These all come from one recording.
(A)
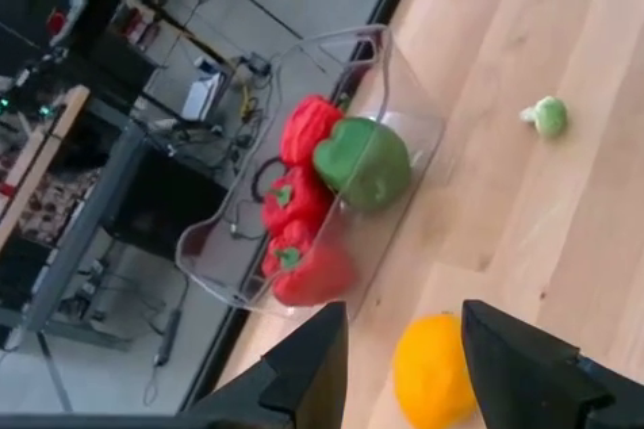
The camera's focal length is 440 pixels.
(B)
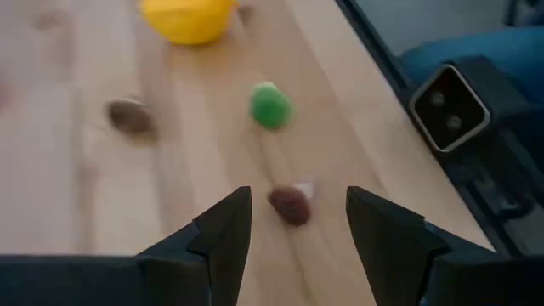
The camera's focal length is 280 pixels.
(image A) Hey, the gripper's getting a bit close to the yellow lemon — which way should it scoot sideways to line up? right
